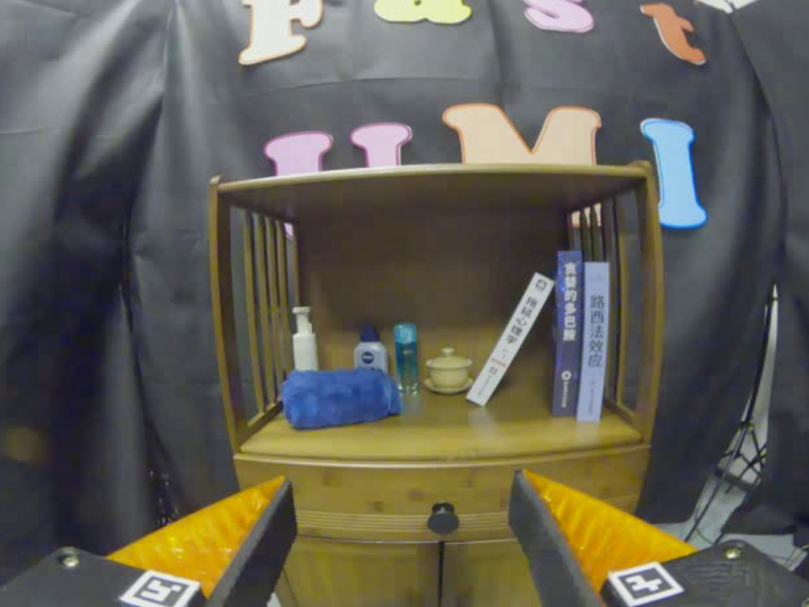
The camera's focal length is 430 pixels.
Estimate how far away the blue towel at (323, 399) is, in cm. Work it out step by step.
Actual span ≈ 17.4 cm
Edges: (282, 401), (399, 396)
Span in pixels = √((399 - 282)² + (401 - 396)²) = 117 px
Distance = focal length · actual span / span in pixels = 430 · 17.4 / 117 = 63.9 cm
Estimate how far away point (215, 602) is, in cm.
6.6
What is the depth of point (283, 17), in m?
0.800
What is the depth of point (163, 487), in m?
0.807
